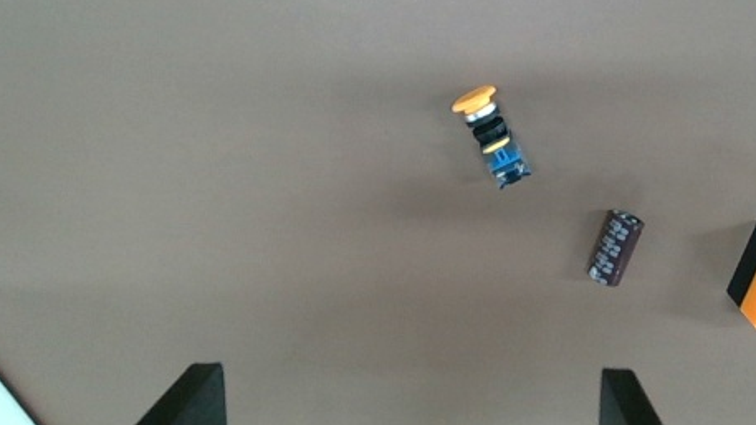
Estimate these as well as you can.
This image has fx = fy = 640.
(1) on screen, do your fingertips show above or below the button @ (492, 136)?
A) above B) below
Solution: B
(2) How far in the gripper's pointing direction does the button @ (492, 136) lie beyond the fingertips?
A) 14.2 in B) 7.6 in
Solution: A
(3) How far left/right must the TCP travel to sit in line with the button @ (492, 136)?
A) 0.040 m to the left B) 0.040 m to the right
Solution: B
